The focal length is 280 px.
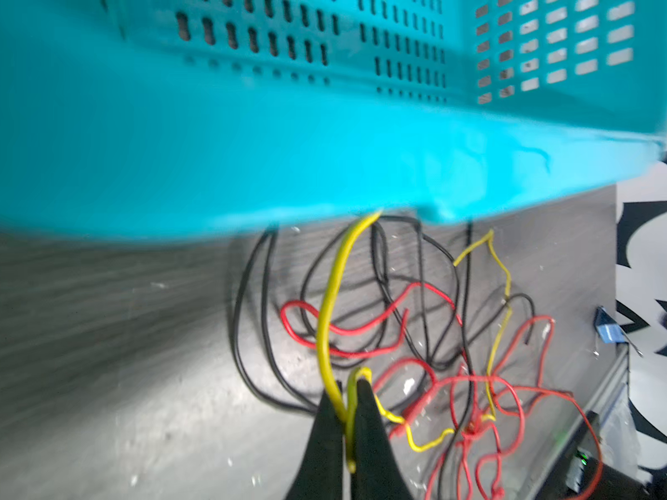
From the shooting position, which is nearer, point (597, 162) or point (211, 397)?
point (597, 162)

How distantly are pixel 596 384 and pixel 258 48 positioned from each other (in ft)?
2.00

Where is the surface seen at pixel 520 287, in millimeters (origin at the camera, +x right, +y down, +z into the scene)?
(188, 35, 277)

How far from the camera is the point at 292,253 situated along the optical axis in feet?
0.45

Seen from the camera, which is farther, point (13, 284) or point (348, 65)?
point (348, 65)

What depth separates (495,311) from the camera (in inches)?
9.95

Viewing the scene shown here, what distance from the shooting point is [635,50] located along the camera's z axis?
0.441 ft

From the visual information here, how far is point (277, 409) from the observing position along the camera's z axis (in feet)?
0.45

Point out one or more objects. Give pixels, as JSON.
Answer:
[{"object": "yellow cable", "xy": [326, 312]}]

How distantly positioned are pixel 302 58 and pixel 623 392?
767 millimetres

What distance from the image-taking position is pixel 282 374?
13.8 cm

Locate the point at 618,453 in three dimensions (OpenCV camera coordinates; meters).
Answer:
(0.524, 0.351, 0.508)

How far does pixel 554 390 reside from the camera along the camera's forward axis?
340mm

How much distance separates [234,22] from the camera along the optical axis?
0.11 meters

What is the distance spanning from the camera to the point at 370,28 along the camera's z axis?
14.8 centimetres

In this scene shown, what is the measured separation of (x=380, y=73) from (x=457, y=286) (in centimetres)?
15.1

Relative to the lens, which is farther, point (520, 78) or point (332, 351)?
point (520, 78)

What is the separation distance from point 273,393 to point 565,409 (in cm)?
42.7
